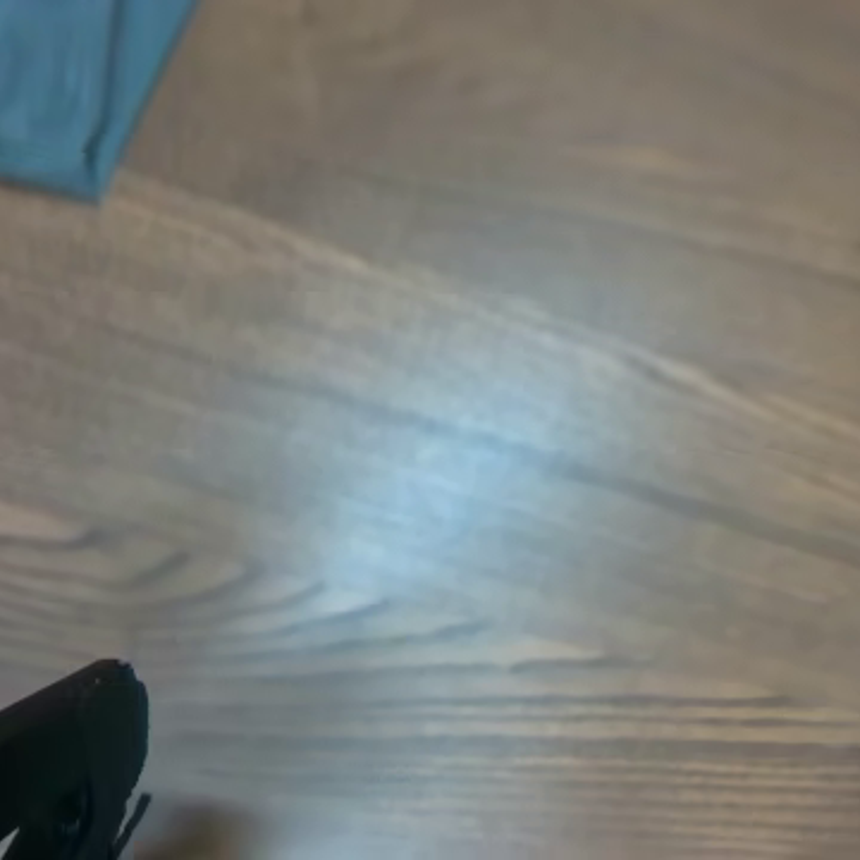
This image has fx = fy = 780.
The separation between the fingertips and the grey garment located at (41, 84) measures 351mm.
